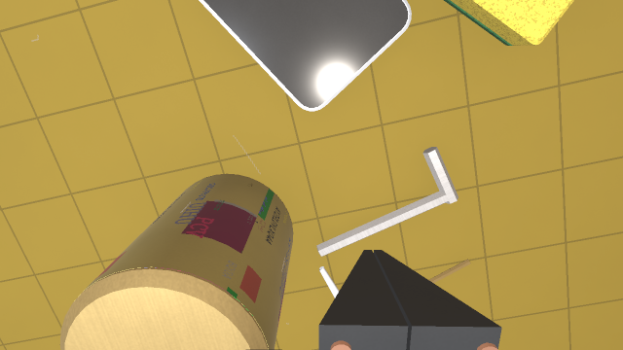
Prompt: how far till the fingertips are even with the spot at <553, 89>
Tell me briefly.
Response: The along-axis distance from the fingertips to the spot at <553, 89> works out to 3 inches.

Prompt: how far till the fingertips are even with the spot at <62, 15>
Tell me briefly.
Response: The along-axis distance from the fingertips to the spot at <62, 15> works out to 3 inches.

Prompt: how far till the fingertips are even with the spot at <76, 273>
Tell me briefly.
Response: The along-axis distance from the fingertips to the spot at <76, 273> works out to 3 inches.

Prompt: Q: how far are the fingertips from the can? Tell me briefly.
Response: The separation between the fingertips and the can measures 3 inches.

